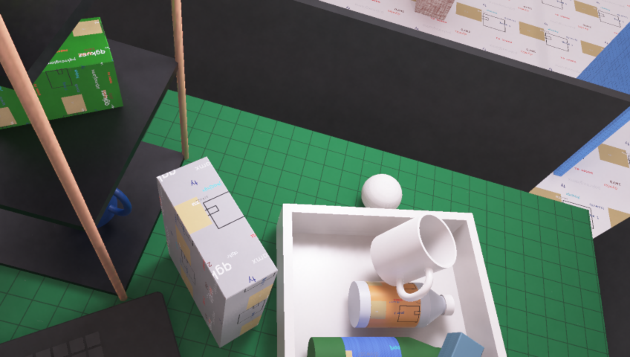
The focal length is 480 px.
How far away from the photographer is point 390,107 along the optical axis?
1009 millimetres

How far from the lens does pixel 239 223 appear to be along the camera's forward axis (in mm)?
503

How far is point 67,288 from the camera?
644 millimetres

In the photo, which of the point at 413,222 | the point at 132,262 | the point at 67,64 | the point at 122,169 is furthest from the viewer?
the point at 132,262

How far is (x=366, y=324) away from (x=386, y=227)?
161 millimetres

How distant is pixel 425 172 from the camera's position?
0.867 m

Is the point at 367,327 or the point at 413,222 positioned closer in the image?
the point at 413,222

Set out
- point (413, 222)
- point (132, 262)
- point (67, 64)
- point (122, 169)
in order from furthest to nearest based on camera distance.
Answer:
point (132, 262) > point (413, 222) > point (122, 169) > point (67, 64)

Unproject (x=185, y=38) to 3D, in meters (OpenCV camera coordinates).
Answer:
(-0.262, -0.283, 0.961)

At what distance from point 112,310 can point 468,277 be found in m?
0.511

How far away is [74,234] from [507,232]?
69.6 centimetres

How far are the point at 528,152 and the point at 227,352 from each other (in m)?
0.764

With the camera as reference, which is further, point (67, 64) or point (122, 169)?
point (122, 169)

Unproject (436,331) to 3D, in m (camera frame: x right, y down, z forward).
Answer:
(0.182, 0.229, 0.712)

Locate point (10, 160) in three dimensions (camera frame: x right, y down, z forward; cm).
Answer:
(-31.1, -1.9, 48.6)

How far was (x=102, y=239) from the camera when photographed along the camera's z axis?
677 millimetres

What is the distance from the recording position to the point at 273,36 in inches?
35.86

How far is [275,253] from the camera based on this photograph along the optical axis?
0.729 m

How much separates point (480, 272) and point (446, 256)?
0.084m

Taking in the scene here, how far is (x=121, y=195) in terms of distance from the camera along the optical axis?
2.041 feet

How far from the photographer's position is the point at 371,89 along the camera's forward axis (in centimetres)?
97.7

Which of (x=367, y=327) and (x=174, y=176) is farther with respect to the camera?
(x=367, y=327)

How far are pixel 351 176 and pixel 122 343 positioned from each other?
1.433 ft
